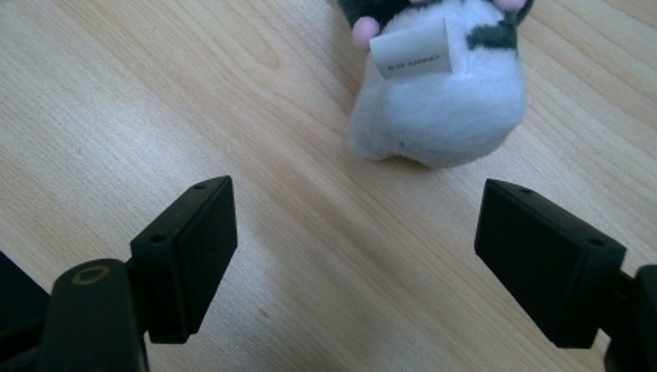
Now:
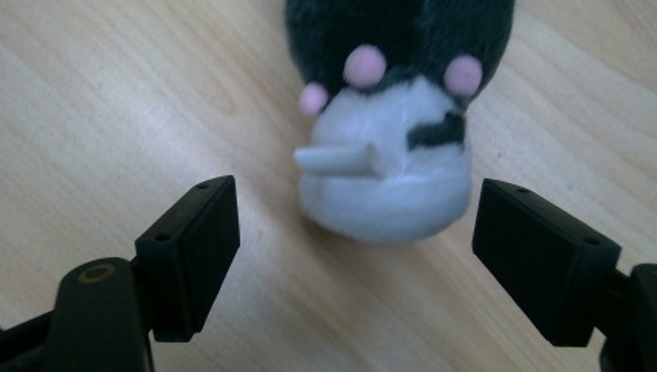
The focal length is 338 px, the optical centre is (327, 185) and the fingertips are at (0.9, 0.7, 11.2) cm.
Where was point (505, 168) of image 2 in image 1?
[540, 112]
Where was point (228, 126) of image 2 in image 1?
[274, 79]
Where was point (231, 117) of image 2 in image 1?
[277, 70]
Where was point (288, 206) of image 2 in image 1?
[334, 157]
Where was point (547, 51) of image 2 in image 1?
[570, 4]
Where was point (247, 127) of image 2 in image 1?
[291, 80]
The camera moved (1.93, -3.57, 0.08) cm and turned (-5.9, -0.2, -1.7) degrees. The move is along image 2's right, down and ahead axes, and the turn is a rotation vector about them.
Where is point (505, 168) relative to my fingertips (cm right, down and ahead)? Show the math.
In image 1: (540, 112)
Lens distortion: small
With the camera's turn undone = (540, 112) rotated by (5.9, 0.2, 1.7) degrees = (550, 81)
Disparity in y = 81 − 168 = -87 px
Pixels from centre = 81 − 185 = -104 px
Depth = (focal length × move down − pixels from centre × move ahead) ÷ disparity = (338 × (-3.57) − (-104) × 0.08) ÷ (-87) = (-1206.66 − (-8.32)) ÷ (-87) = -1198.34 ÷ (-87) = 13.8 cm
Right of the camera = (x − centre x) × depth ÷ focal length = (505 − 327) × 13.8 ÷ 338 = 7.3 cm
Down from the camera = (y − centre y) × depth ÷ focal length = (168 − 185) × 13.8 ÷ 338 = -0.7 cm
Offset = (right, down, depth) − fingertips = (7.3, -0.7, 13.8) − (0.9, 0.7, 11.2) = (6.4, -1.4, 2.6) cm
Between the fingers? no
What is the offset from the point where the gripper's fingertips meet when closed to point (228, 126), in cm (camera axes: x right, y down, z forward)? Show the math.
In image 1: (274, 79)
Lens distortion: small
With the camera's turn undone = (274, 79) rotated by (5.9, 0.2, 1.7) degrees = (277, 38)
Disparity in y = 38 − 126 = -88 px
Pixels from centre = 38 − 185 = -147 px
Depth = (focal length × move down − pixels from centre × move ahead) ÷ disparity = (338 × (-3.57) − (-147) × 0.08) ÷ (-88) = (-1206.66 − (-11.76)) ÷ (-88) = -1194.9 ÷ (-88) = 13.6 cm
Right of the camera = (x − centre x) × depth ÷ focal length = (228 − 327) × 13.6 ÷ 338 = -4.0 cm
Down from the camera = (y − centre y) × depth ÷ focal length = (126 − 185) × 13.6 ÷ 338 = -2.4 cm
Offset = (right, down, depth) − fingertips = (-4.0, -2.4, 13.6) − (0.9, 0.7, 11.2) = (-4.9, -3.1, 2.4) cm
Between the fingers? no
